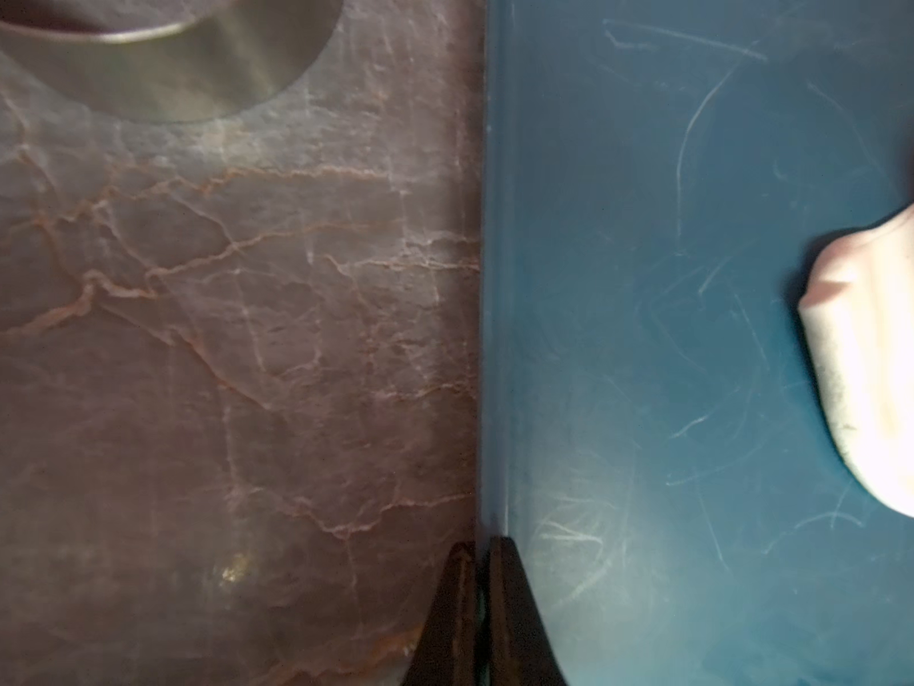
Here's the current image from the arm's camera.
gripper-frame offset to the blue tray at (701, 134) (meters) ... 0.060 right, then 0.088 up, then 0.056 forward
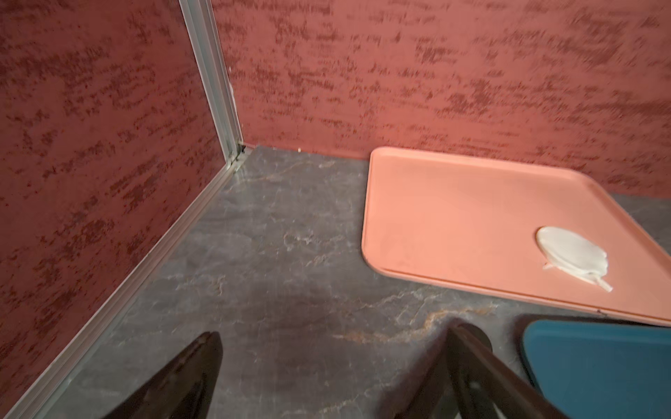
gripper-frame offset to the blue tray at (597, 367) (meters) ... 0.240 right, then 0.129 down, then 0.066 forward
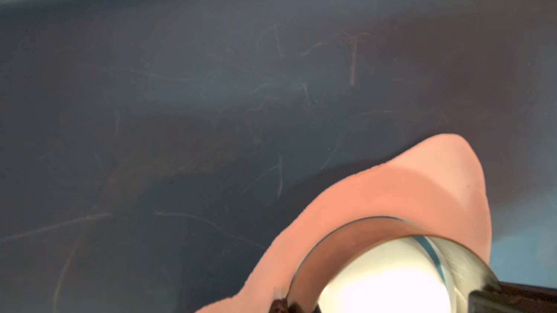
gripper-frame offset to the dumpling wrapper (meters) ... 0.062 right, then 0.028 up, then 0.038 forward
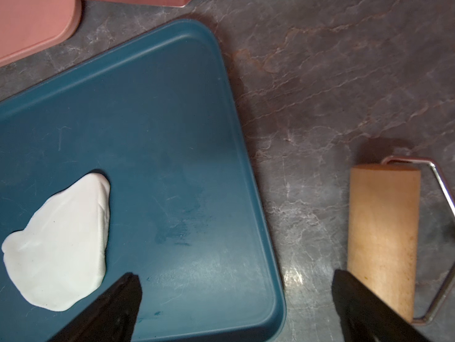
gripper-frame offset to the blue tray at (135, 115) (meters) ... 0.096 left, then 0.040 up, then 0.135 forward
